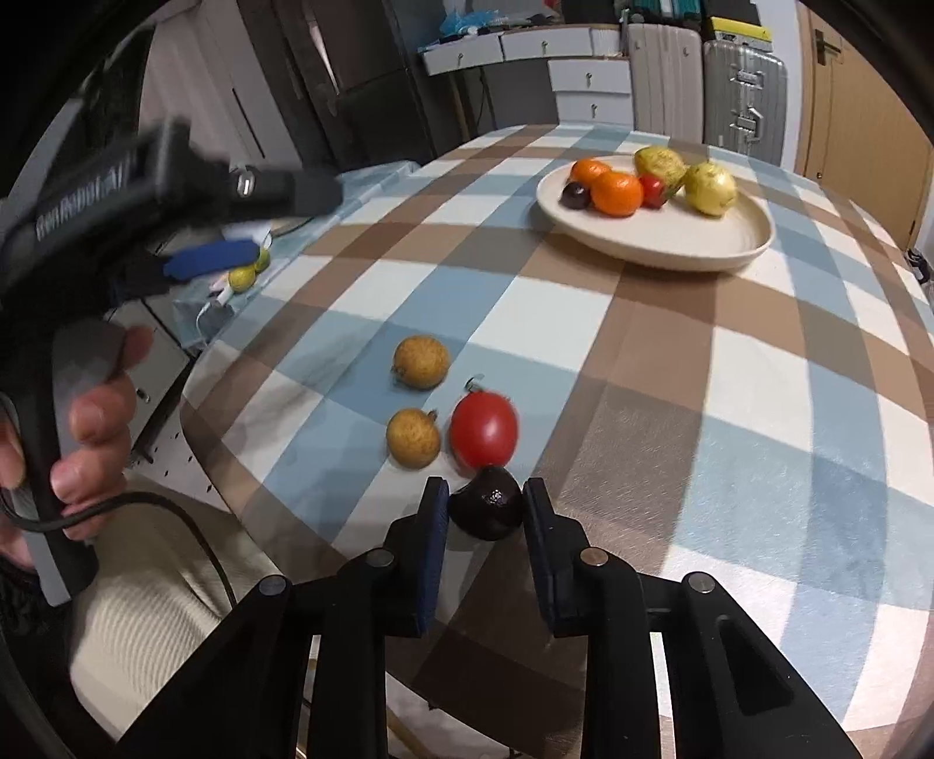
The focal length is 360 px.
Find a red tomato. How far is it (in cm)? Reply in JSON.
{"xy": [483, 430], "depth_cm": 13.9}
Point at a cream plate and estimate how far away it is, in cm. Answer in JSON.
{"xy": [701, 246], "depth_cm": 21.3}
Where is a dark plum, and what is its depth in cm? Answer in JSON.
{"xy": [488, 509], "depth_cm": 11.3}
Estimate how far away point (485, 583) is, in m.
0.126
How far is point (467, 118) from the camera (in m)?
1.571
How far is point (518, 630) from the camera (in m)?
0.113
